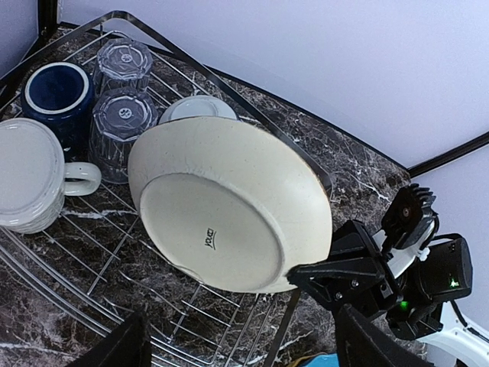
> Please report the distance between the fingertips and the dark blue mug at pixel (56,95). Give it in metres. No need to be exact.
~0.26 metres
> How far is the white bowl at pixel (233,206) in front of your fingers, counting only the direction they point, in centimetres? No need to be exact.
~9 centimetres
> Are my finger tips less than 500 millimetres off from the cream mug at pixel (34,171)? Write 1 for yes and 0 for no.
1
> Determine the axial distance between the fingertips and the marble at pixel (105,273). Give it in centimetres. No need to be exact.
~15 centimetres
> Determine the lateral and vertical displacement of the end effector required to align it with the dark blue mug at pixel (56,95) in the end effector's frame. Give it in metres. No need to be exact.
0.18 metres left, 0.08 metres up
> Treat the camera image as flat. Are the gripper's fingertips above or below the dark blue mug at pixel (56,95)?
below
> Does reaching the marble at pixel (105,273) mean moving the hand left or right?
left
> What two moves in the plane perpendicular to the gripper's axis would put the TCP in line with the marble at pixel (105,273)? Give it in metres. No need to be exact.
0.16 metres left, 0.12 metres down
